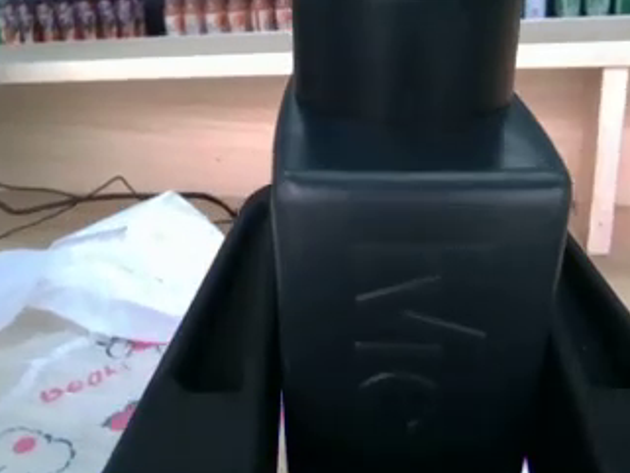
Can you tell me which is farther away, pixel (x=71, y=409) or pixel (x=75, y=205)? pixel (x=75, y=205)
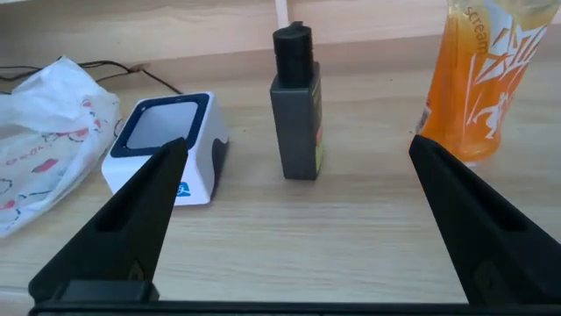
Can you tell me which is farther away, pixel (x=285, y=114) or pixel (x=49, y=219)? pixel (x=49, y=219)
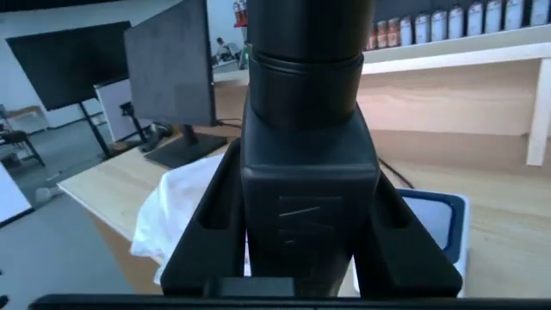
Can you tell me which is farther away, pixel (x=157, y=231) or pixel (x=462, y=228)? pixel (x=157, y=231)
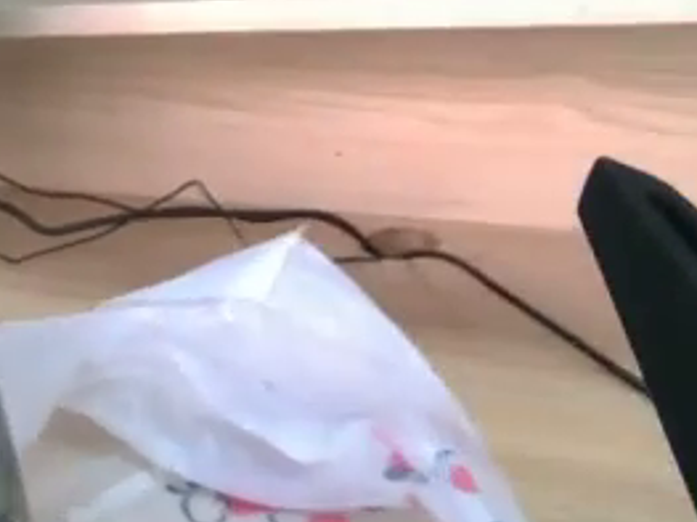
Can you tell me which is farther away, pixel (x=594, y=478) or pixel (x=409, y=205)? pixel (x=409, y=205)
